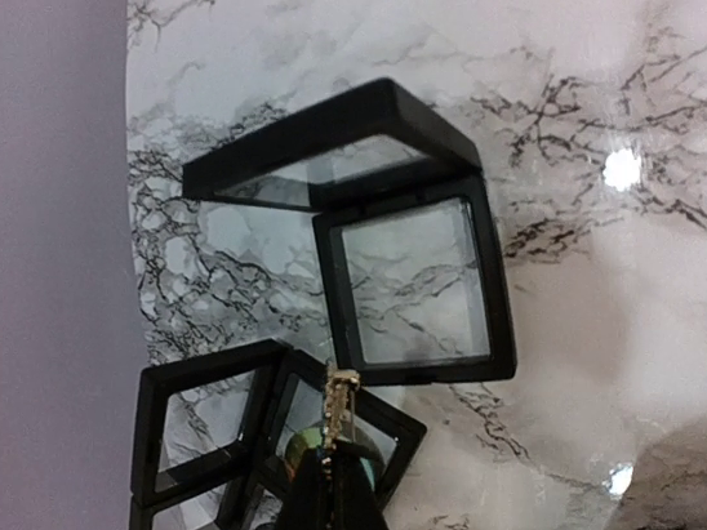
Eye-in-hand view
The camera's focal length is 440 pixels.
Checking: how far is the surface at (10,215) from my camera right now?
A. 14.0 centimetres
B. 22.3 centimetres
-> B
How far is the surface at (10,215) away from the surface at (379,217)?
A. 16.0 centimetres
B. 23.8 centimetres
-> B
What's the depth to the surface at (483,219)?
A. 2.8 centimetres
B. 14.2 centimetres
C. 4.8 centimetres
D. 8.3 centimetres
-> B
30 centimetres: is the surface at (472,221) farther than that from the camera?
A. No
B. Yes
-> A
